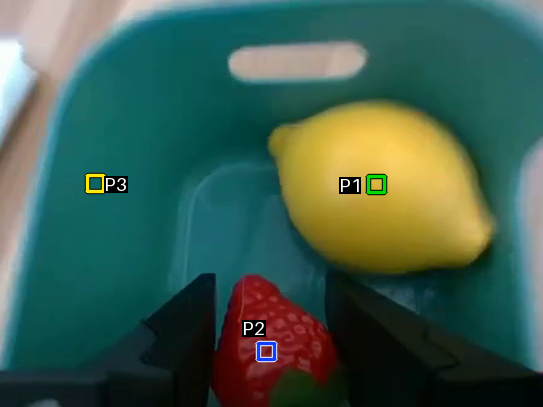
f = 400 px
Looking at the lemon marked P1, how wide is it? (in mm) 45 mm.
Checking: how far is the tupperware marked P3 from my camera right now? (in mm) 101 mm.
